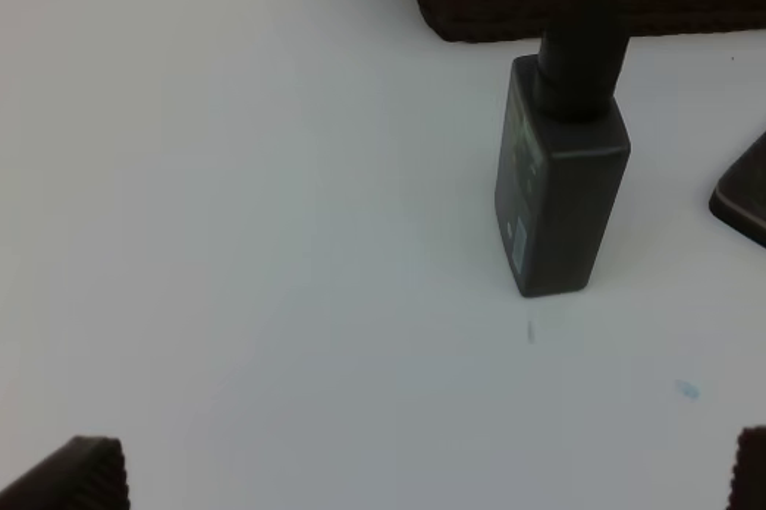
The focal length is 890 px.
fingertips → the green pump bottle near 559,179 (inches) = 9
